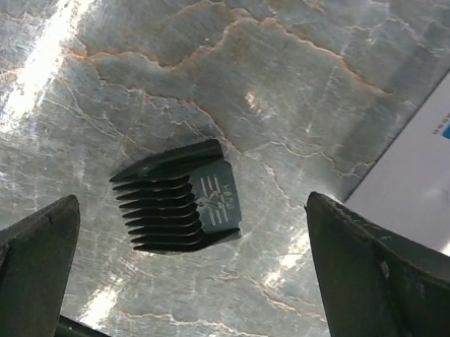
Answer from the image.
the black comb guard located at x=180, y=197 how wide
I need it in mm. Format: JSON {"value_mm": 54}
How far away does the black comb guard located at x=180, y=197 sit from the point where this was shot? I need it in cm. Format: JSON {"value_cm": 17.1}
